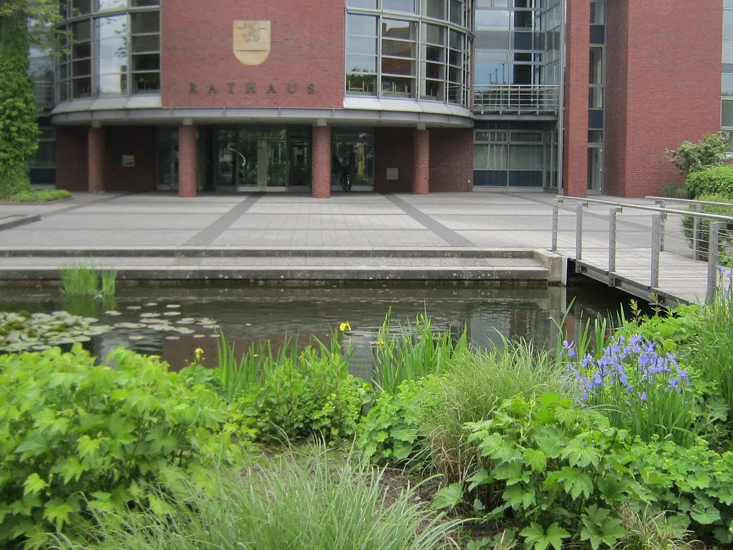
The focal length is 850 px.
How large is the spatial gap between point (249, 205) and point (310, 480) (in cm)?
2217

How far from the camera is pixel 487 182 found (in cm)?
3604

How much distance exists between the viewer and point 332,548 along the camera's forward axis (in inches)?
97.1

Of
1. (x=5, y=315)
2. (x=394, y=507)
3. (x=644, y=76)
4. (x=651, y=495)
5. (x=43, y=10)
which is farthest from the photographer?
(x=644, y=76)

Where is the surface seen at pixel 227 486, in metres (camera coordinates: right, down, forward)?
(-0.46, 0.69, 2.86)

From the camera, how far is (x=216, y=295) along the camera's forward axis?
12.0m

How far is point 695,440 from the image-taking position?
395 centimetres

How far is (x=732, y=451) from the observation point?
3640mm

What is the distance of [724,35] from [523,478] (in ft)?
108

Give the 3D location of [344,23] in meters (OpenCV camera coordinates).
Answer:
(-0.75, -8.41, 27.76)

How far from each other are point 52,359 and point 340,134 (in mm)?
30522

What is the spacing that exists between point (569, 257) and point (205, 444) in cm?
1099

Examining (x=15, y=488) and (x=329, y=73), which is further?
(x=329, y=73)

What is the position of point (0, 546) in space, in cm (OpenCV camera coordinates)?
(-133, 98, 313)

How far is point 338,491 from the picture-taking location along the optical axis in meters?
2.68

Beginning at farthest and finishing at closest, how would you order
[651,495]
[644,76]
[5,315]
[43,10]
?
[644,76] → [43,10] → [5,315] → [651,495]

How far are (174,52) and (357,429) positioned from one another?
25023 mm

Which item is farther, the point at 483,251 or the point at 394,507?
the point at 483,251

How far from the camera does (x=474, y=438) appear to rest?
3.51 m

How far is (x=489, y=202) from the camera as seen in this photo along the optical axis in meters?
28.1

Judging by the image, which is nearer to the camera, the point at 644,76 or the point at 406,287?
the point at 406,287

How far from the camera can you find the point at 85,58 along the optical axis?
29424 millimetres

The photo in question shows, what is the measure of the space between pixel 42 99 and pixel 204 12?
10408 millimetres
